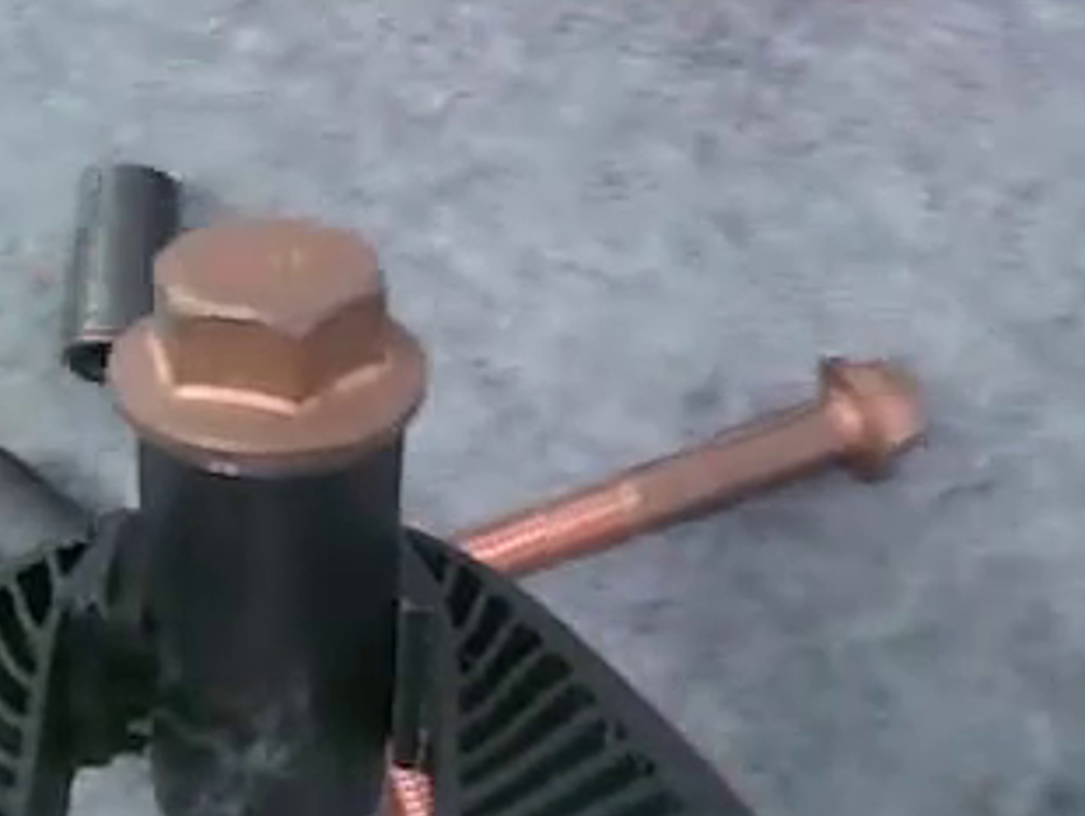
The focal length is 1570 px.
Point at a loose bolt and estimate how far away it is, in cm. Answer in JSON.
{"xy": [691, 467], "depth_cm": 24.4}
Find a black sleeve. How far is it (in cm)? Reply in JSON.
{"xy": [260, 604], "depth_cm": 11.3}
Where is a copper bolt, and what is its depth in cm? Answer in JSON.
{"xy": [271, 337], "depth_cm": 10.3}
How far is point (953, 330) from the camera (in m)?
0.26
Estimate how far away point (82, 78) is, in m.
0.30
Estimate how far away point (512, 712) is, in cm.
10.7
